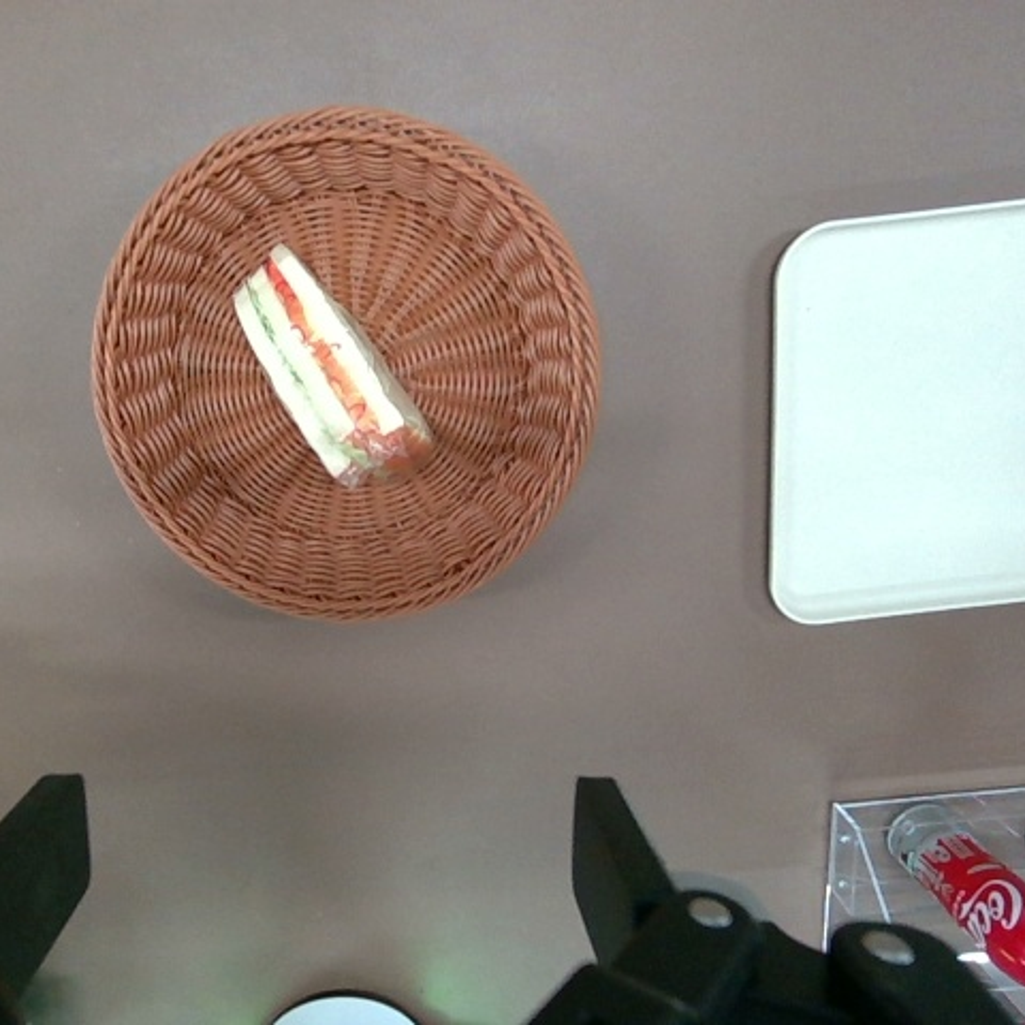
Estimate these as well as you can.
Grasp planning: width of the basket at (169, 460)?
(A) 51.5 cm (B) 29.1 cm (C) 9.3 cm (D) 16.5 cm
B
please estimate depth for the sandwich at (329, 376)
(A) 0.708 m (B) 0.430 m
B
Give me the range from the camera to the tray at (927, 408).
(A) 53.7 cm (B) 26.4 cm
A
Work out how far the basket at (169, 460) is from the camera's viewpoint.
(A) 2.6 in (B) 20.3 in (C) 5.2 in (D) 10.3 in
B
